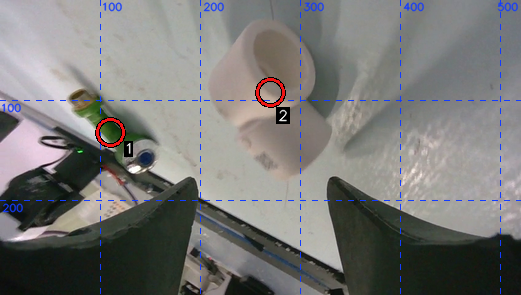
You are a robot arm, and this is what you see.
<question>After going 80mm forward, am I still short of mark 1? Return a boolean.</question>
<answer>True</answer>
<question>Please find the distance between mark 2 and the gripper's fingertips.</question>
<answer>69mm</answer>
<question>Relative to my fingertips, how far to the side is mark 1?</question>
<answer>166mm to the left</answer>
